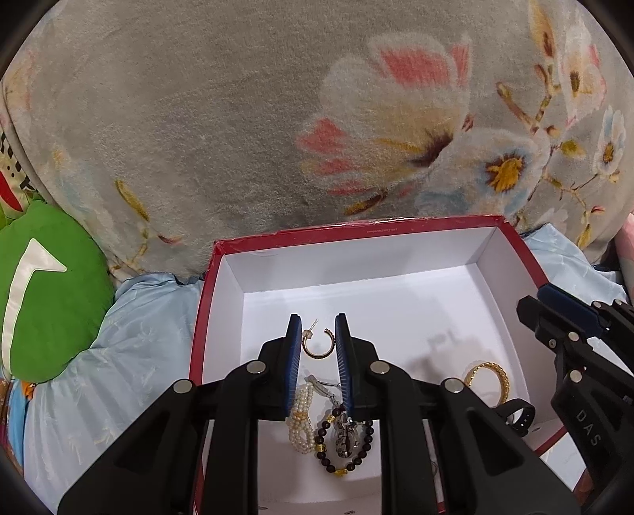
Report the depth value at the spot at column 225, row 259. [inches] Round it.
9
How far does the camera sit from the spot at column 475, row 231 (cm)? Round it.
24
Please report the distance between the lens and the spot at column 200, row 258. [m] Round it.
0.32
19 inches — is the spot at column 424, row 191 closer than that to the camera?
Yes
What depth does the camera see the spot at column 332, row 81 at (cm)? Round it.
16
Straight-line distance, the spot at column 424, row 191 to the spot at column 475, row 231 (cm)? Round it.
8
